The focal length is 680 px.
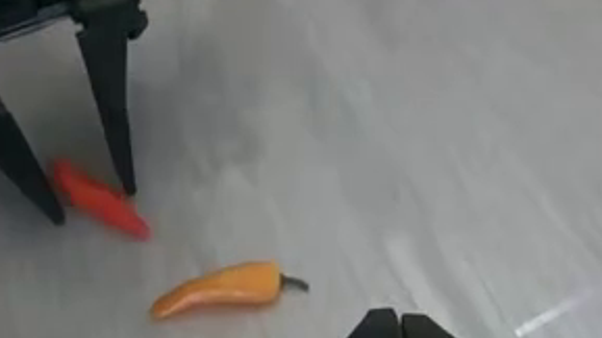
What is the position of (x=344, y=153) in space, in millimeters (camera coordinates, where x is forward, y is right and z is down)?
(319, 21, -7)

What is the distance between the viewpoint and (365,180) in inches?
12.23

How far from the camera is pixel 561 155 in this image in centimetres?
31.3

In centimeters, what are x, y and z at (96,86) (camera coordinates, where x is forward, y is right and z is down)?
(28.5, -8.3, -3.3)

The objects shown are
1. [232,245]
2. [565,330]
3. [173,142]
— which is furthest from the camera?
[173,142]

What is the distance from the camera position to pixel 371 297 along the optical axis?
0.282 metres

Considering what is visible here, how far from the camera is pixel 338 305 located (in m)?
0.280

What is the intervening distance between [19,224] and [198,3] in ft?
0.485

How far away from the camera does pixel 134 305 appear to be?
28.5 cm

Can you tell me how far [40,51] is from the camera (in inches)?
14.10

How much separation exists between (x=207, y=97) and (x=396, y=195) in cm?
10.6

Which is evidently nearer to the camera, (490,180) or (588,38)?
(490,180)

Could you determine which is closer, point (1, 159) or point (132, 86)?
point (1, 159)

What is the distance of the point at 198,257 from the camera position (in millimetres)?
295

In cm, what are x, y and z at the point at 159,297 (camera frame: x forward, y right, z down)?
(28.6, -5.9, 5.5)

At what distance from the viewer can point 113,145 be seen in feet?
0.969

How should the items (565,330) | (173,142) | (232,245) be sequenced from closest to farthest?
1. (565,330)
2. (232,245)
3. (173,142)

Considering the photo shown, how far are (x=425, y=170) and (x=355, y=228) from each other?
0.147 ft

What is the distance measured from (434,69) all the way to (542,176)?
7.7cm

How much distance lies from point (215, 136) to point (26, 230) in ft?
0.310

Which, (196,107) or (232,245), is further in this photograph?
(196,107)

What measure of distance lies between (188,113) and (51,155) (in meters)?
0.067

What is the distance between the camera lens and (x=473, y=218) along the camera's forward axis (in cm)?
29.8
